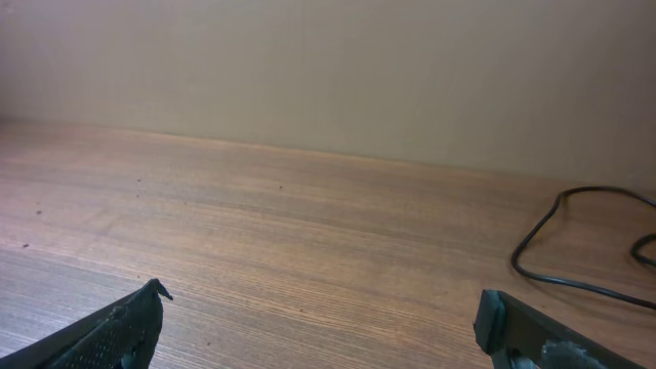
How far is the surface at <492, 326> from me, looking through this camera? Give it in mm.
The surface at <492, 326> sits about 90 millimeters away.
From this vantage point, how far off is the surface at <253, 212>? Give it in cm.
About 45.4 centimeters from the camera.
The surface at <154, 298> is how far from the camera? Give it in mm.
About 91 millimeters.
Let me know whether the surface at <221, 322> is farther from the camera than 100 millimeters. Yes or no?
Yes
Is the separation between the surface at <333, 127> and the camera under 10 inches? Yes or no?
No
